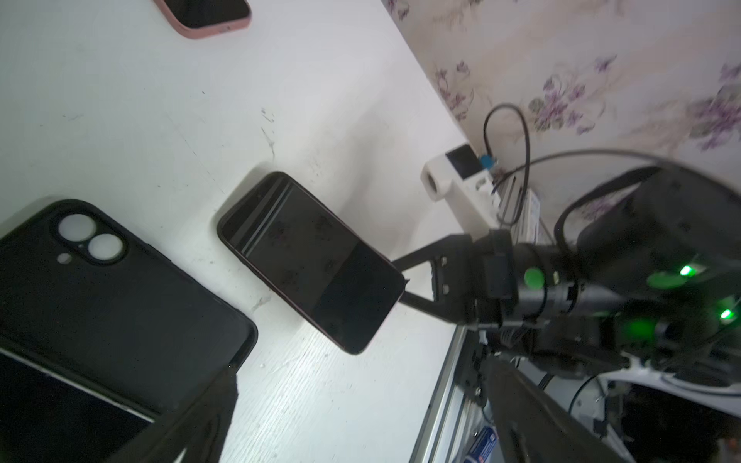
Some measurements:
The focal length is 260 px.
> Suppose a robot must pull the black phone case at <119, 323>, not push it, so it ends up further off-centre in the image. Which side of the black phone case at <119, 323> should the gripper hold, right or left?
Left
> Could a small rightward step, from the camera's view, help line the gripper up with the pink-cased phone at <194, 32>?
No
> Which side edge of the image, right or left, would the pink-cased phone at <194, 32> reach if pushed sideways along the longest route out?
Right
